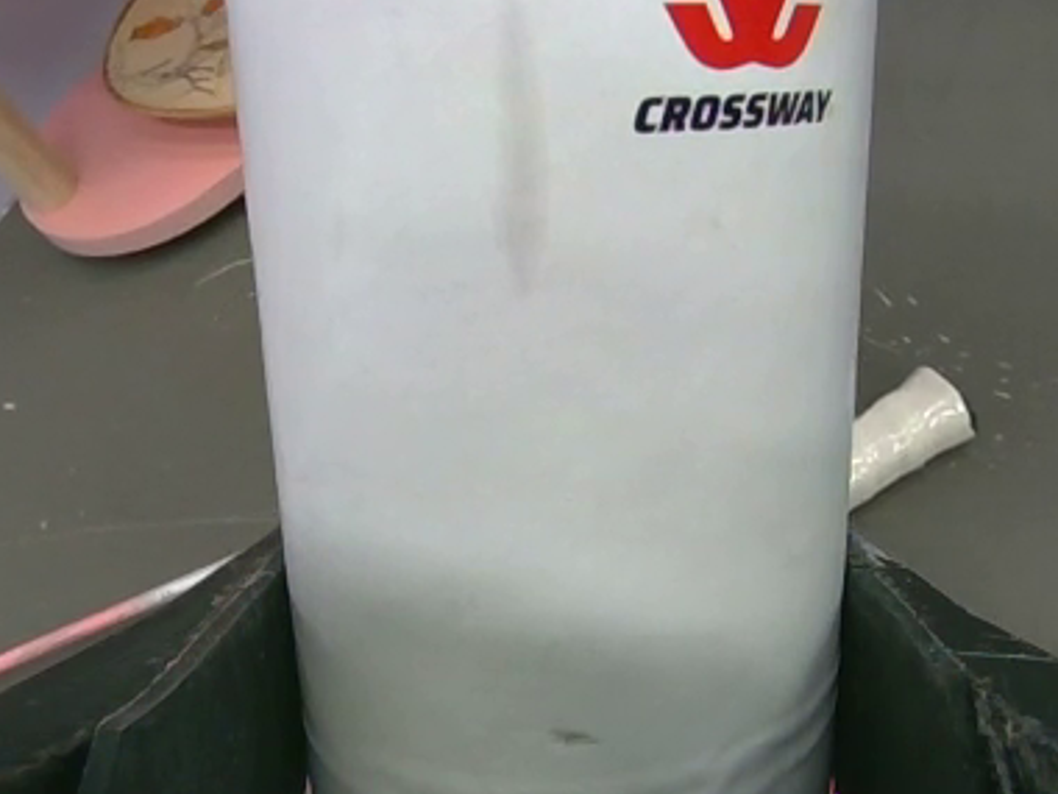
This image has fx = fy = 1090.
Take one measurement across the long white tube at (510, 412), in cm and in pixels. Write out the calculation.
True size: about 5.5 cm
Edges: (274, 412), (850, 412)
Size in the image = 850 - 274 = 576 px
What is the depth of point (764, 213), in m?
0.090
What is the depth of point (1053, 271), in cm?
42.0
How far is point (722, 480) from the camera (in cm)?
9.5
